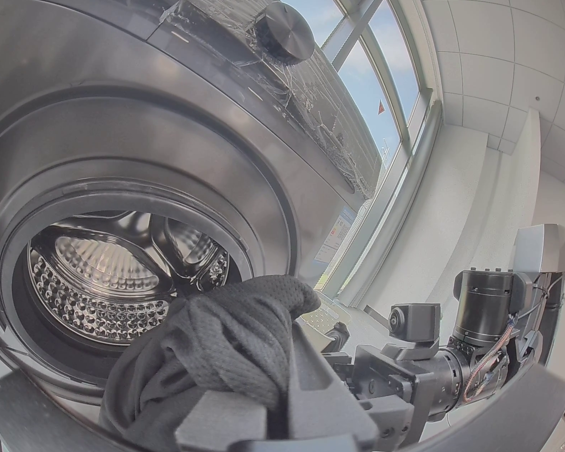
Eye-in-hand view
| the drum located at (102,271) depth estimate (inches) | 12.8 |
| viewer distance to point (267,71) (inches) | 5.1 |
| distance camera to point (135,174) (inches) | 4.6 |
| measured depth of point (307,149) (inches) | 7.9 |
| distance camera to point (421,145) (inches) | 69.0 |
| distance camera to point (117,103) (inches) | 3.3 |
| depth to point (395,263) (inches) | 73.2 |
